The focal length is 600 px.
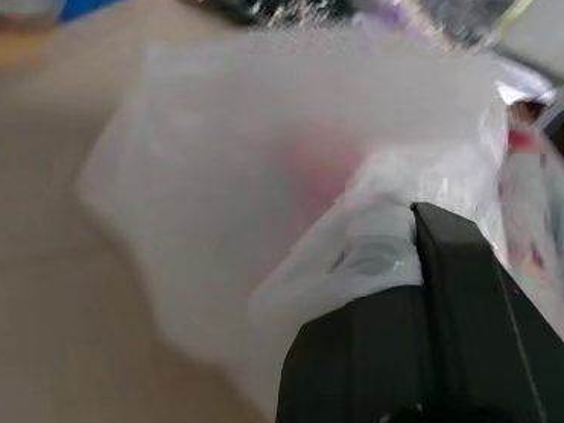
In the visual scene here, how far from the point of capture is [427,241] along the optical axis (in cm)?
7.4

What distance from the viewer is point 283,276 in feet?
0.323

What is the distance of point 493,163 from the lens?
0.425 ft

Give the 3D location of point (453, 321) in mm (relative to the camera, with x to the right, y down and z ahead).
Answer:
(19, 12, 63)

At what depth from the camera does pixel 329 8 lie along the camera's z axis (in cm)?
38.0

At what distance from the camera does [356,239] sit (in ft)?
0.254

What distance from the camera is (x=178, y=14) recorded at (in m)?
0.343

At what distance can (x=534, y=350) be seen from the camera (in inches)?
2.44

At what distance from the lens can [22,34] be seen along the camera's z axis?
0.634 ft

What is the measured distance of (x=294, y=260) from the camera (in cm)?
9.9

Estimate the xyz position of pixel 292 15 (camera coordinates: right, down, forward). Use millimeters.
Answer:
(7, -122, 368)
